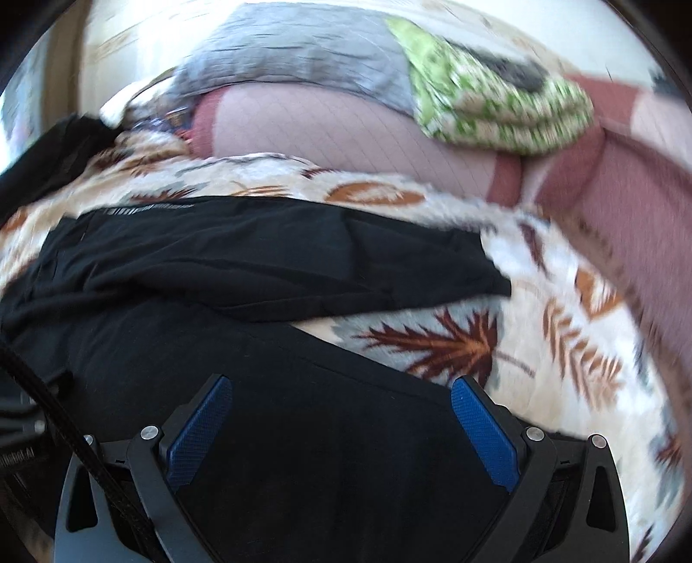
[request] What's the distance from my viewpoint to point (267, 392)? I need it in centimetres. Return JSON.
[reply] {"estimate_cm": 13.2}
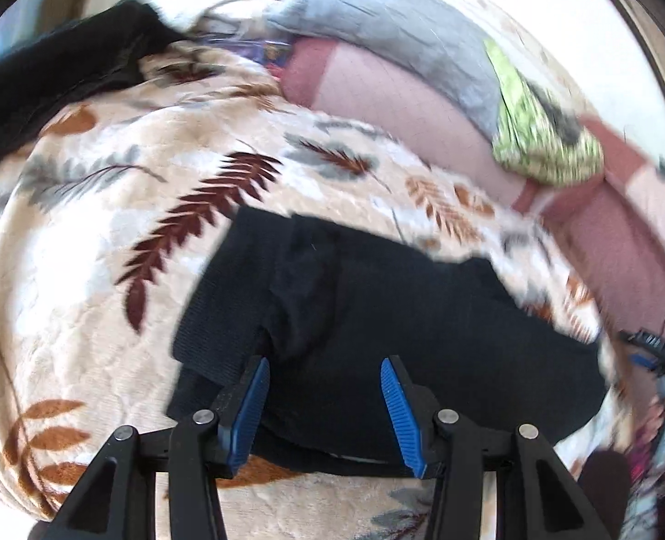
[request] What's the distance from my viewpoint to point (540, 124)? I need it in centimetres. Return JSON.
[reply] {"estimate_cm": 47.1}
